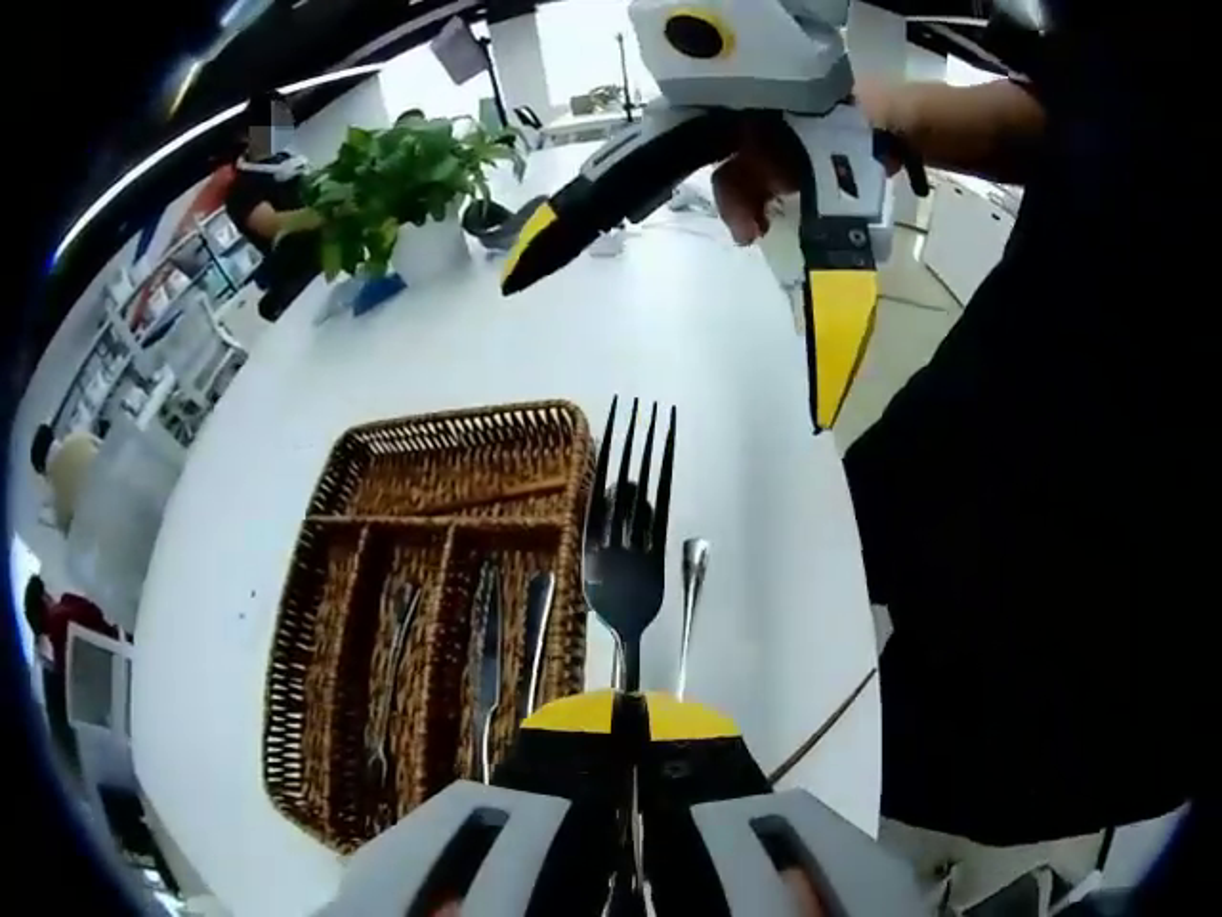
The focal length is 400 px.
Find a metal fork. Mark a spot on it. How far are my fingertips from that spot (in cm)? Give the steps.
Where the fingertips would meet: at (625, 649), depth ≈ 12.4 cm
Metal fork: at (625, 535), depth ≈ 13.7 cm
Ahead = object depth - fingertip depth = 13.7 - 12.4 = 1.3 cm
Right of the fingertips ≈ 0.0 cm
Down from the fingertips ≈ -3.6 cm
Straight-line distance = √(ahead² + right² + down²) = √(1.3² + 0.0² + (-3.6)²) = 3.8 cm
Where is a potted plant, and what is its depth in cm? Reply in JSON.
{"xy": [388, 199], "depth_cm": 37.7}
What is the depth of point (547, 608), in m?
0.255
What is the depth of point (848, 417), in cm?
126.1
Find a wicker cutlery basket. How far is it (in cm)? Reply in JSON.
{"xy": [422, 497], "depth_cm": 31.1}
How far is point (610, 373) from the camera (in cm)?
37.4
